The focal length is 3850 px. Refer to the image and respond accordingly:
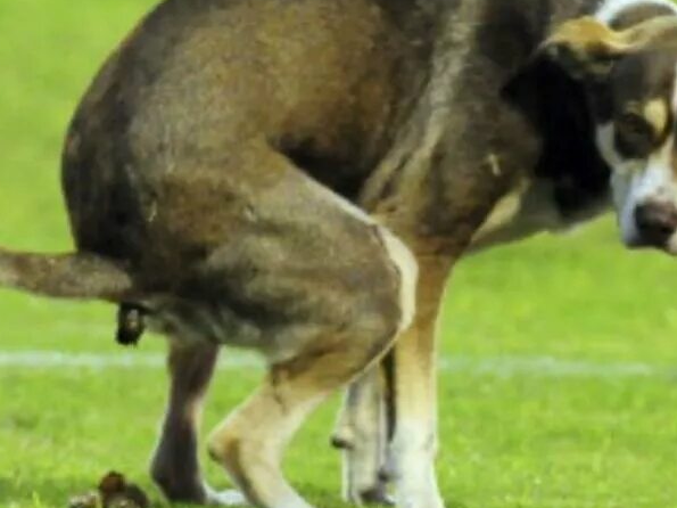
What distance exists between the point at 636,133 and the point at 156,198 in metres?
1.34

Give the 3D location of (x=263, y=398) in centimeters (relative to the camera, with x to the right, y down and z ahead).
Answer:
(-21, 40, 1061)

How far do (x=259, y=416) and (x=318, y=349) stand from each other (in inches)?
10.1

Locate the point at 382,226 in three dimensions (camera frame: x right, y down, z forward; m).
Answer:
(0.12, -0.08, 10.73)

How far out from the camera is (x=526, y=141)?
35.8 ft

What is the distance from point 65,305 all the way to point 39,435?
3878 mm

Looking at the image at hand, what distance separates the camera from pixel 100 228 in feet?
35.2

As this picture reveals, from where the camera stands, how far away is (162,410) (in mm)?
13507

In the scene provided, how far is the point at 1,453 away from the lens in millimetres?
12434

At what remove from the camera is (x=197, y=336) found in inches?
425

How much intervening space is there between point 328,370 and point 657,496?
1.48 meters

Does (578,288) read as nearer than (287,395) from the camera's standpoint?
No

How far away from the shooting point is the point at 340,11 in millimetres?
11041

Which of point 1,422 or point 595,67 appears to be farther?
point 1,422

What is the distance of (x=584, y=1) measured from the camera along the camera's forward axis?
11.2 meters

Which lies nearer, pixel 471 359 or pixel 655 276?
pixel 471 359

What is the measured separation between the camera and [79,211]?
10.8 metres

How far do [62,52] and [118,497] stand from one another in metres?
15.6

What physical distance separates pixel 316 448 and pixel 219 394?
1208mm

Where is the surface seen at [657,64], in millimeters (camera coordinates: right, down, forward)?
(883, -525, 10663)

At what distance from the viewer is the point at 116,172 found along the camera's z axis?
10664 mm

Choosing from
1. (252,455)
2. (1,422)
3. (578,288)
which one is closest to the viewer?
(252,455)

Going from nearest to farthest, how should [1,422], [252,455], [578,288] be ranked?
1. [252,455]
2. [1,422]
3. [578,288]
